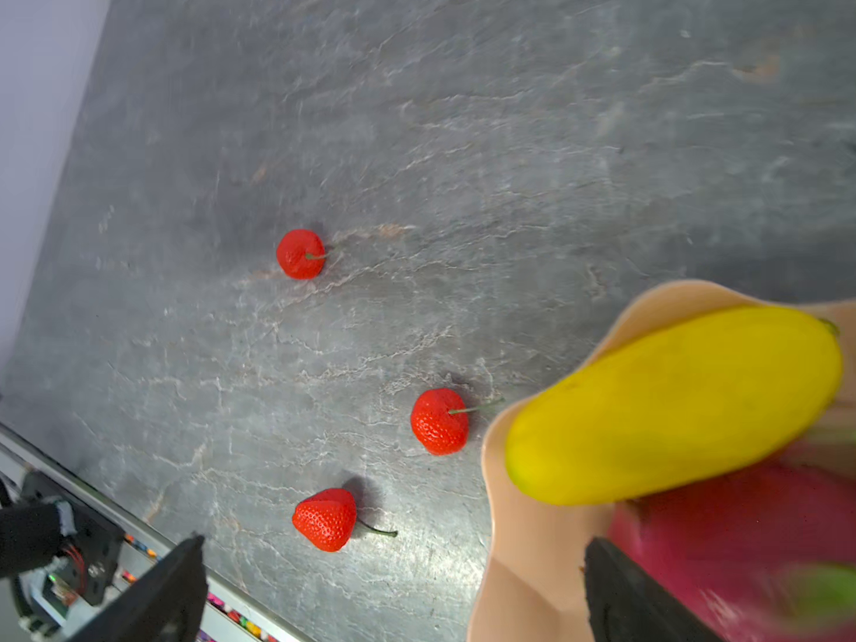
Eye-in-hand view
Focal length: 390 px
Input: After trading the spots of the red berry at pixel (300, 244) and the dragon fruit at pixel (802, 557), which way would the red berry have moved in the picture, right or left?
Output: right
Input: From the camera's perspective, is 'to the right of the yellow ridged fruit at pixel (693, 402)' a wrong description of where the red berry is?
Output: yes
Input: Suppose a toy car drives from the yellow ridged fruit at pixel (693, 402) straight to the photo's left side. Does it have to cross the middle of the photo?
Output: yes
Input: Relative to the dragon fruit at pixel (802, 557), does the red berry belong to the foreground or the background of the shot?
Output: the background
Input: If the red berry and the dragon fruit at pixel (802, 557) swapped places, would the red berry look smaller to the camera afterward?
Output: no
